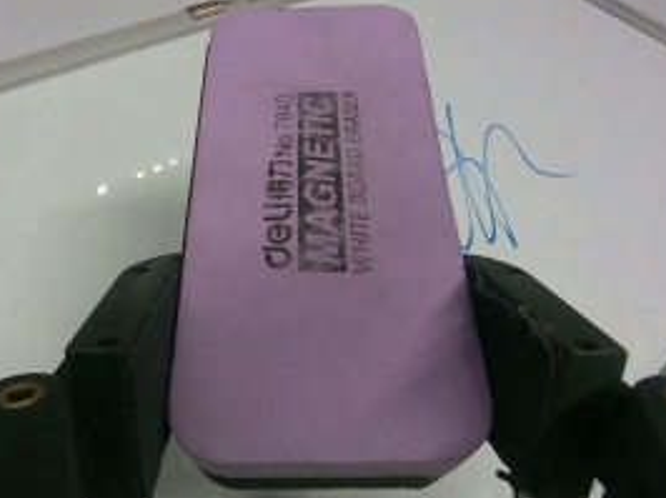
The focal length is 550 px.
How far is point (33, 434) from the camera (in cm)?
6.0
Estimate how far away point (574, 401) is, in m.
0.07
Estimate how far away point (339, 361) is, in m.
0.08
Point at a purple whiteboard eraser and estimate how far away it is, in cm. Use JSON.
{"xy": [331, 389], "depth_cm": 8.2}
